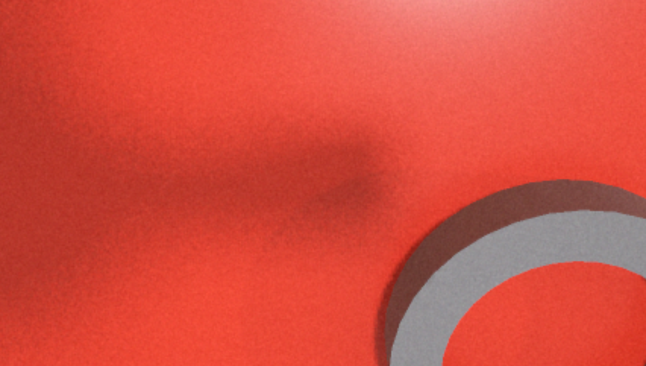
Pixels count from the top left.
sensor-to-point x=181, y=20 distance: 0.242 m
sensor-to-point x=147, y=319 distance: 0.278 m
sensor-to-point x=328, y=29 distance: 0.242 m
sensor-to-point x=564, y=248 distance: 0.241 m
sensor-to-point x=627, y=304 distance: 0.275 m
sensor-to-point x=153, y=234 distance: 0.266 m
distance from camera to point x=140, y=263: 0.270 m
